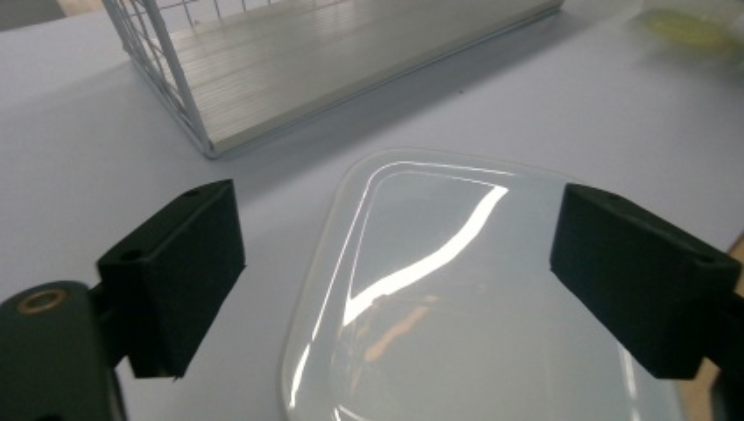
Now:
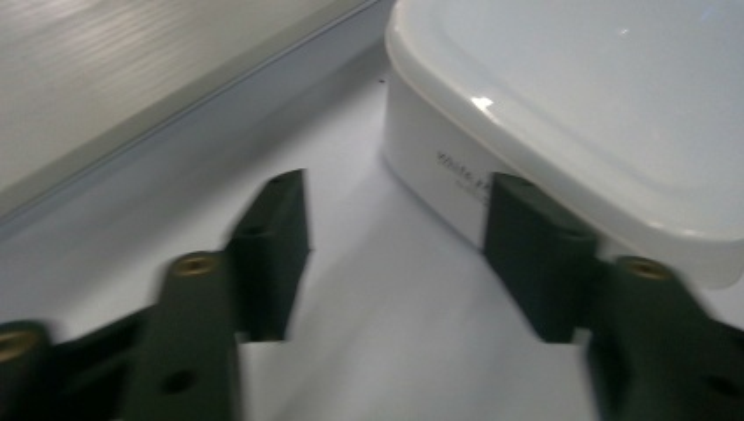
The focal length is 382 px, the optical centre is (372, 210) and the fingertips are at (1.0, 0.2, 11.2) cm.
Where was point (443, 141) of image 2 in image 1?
[504, 98]
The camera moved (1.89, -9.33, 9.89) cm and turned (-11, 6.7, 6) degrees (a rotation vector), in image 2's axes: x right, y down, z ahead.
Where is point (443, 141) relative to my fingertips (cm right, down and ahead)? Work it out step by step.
In image 1: (504, 98)
Lens distortion: small
Corrected for the turn = (504, 98) rotated by (11, -6.7, -6) degrees = (447, 6)
Disparity in y = 6 - 141 = -135 px
Pixels from centre = 6 - 210 = -204 px
Depth = (focal length * move down - pixels from centre * move ahead) / disparity = (382 * (-9.33) - (-204) * 9.89) / (-135) = (-3564.06 - (-2017.56)) / (-135) = -1546.5 / (-135) = 11.5 cm
Right of the camera = (x - centre x) * depth / focal length = (443 - 372) * 11.5 / 382 = 2.1 cm
Down from the camera = (y - centre y) * depth / focal length = (141 - 210) * 11.5 / 382 = -2.1 cm
From the fingertips = (right, down, depth) - fingertips = (2.1, -2.1, 11.5) - (1.0, 0.2, 11.2) = (1.1, -2.3, 0.3) cm
Is that point where the fingertips would close? no
